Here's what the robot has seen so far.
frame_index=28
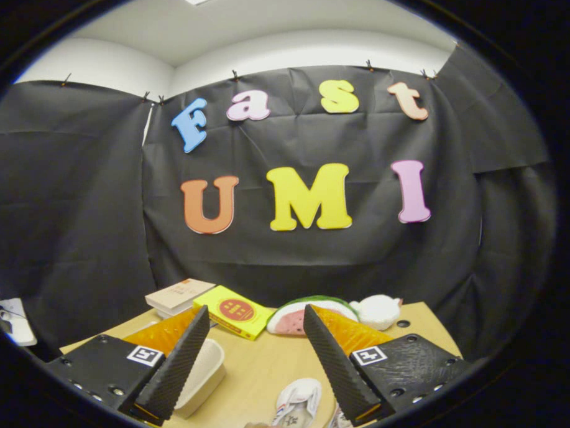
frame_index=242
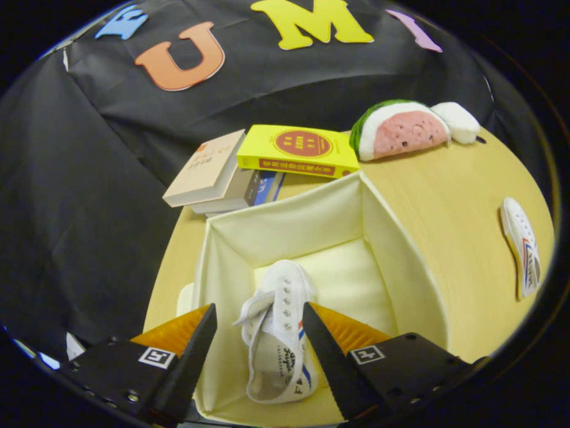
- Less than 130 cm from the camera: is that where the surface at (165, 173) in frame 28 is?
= Yes.
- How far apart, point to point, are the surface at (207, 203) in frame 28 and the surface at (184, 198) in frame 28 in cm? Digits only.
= 16
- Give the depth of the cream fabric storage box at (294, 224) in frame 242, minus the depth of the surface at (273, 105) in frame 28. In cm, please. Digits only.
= -64
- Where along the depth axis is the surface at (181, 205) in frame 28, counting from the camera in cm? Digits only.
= 99
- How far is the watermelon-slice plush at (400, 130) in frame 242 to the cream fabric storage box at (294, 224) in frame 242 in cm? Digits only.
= 37
